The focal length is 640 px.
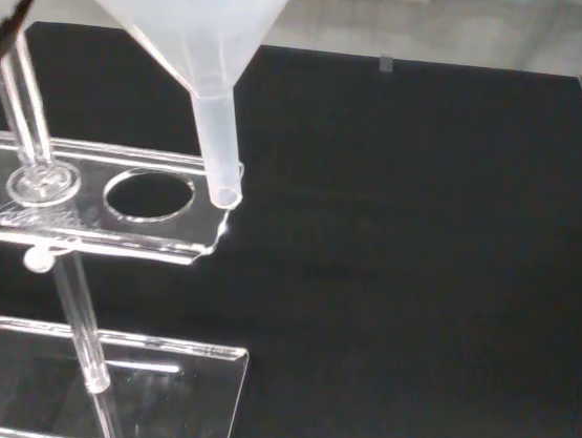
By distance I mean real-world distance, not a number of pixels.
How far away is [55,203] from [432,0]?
2.453 feet

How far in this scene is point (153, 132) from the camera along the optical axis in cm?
72.1

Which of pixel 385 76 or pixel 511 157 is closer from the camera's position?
pixel 511 157

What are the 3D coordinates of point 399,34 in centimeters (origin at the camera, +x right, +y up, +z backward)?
(16.1, 27.6, -96.0)

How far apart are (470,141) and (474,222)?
0.489ft

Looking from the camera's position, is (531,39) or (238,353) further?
(531,39)

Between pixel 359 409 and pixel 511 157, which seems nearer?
pixel 359 409

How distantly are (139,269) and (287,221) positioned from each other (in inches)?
5.74

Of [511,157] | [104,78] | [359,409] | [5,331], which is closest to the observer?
[359,409]

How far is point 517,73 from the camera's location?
0.88 meters

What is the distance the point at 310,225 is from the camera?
612 millimetres

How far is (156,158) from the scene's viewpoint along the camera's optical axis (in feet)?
1.20

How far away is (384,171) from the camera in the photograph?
68.5 cm

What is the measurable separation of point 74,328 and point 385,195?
0.35m

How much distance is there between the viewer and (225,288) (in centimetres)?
54.3

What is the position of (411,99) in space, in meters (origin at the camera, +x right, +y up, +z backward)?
(0.152, 0.151, -0.807)

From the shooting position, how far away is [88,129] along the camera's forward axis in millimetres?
718

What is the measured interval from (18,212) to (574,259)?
0.48m

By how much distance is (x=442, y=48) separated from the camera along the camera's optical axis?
972 millimetres

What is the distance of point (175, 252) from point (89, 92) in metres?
0.54

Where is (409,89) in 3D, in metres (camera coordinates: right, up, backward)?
(0.153, 0.167, -0.826)

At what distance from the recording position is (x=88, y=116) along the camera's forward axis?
0.74m

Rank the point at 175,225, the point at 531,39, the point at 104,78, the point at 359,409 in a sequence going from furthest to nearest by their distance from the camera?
the point at 531,39 → the point at 104,78 → the point at 359,409 → the point at 175,225
